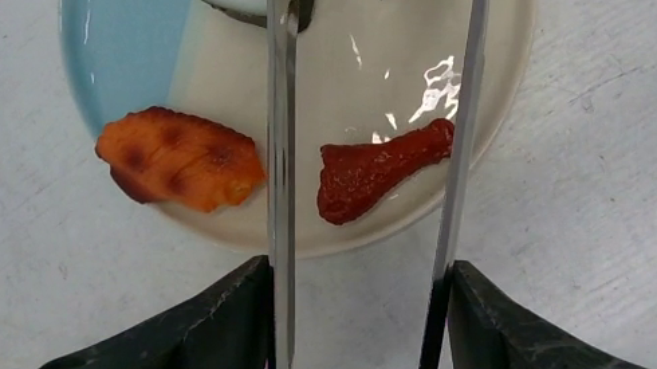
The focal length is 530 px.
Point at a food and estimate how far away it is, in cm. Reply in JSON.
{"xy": [164, 153], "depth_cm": 21.7}
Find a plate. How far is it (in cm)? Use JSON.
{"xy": [381, 51], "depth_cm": 21.9}
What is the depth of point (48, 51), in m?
0.257
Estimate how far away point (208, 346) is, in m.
0.095
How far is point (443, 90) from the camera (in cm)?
21.5
